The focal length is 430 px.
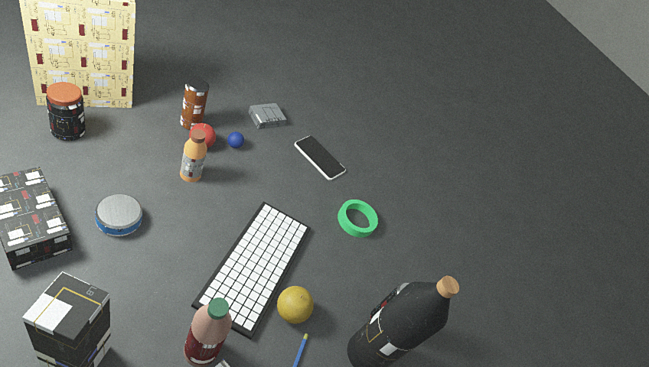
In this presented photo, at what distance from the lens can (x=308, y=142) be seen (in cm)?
121.1

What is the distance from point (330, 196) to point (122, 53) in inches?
23.09

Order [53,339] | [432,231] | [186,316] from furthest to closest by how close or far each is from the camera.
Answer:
[432,231] > [186,316] > [53,339]

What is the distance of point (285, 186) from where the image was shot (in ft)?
3.574

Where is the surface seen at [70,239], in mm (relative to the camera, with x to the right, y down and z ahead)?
(-458, 101, 774)

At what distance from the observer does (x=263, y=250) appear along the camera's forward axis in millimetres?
933

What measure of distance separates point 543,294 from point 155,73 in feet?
3.997

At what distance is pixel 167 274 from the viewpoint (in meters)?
0.839

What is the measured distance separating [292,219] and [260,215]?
0.078m

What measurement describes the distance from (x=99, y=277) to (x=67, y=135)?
343 mm

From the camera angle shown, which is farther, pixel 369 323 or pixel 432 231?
pixel 432 231

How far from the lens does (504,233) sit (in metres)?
1.275

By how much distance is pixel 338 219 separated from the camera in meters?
1.079

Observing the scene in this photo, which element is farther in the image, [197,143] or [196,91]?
[196,91]

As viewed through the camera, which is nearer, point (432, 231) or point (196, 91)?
point (196, 91)

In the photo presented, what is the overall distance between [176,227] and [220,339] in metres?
0.321

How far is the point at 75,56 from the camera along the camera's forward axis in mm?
918

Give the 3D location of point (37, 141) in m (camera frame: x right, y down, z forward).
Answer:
(-0.615, -0.089, 0.922)

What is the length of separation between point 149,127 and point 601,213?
151.1 centimetres

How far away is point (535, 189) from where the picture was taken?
1481 millimetres

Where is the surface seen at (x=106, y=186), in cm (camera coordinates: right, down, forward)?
(-46.2, 0.6, 91.3)

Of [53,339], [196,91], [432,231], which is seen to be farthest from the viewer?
[432,231]

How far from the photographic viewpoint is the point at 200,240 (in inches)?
35.85
